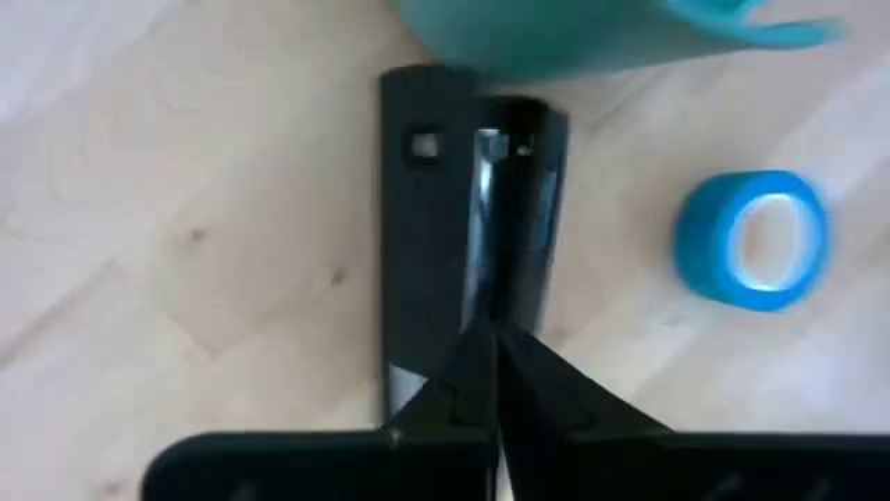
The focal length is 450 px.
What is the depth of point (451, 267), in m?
0.148
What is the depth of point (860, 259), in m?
0.239
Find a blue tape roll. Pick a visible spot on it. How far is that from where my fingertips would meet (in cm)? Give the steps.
Where the fingertips would meet: pixel (490, 333), depth ≈ 11.0 cm
Blue tape roll: pixel (727, 194), depth ≈ 19.0 cm
Ahead = object depth − fingertip depth = 19.0 − 11.0 = 8.0 cm
Right of the fingertips ≈ 10.9 cm
Down from the fingertips ≈ -4.5 cm
Total distance = √(ahead² + right² + down²) = √(8.0² + 10.9² + (-4.5)²) = 14.2 cm
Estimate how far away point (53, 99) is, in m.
0.144
